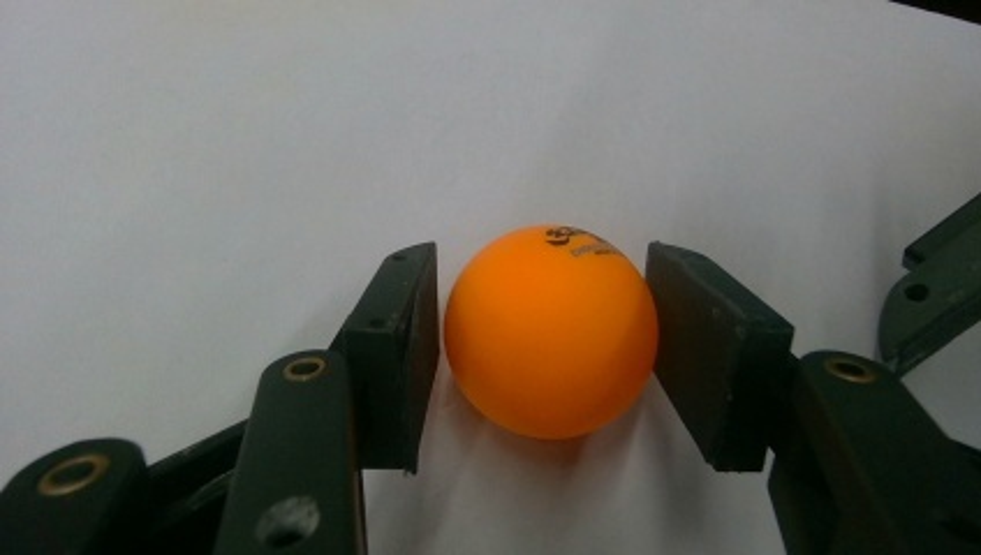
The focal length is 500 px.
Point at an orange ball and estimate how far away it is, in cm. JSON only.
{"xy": [549, 336], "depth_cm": 7.1}
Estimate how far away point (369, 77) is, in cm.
16.0
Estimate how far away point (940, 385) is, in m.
0.119
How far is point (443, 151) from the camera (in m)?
0.145
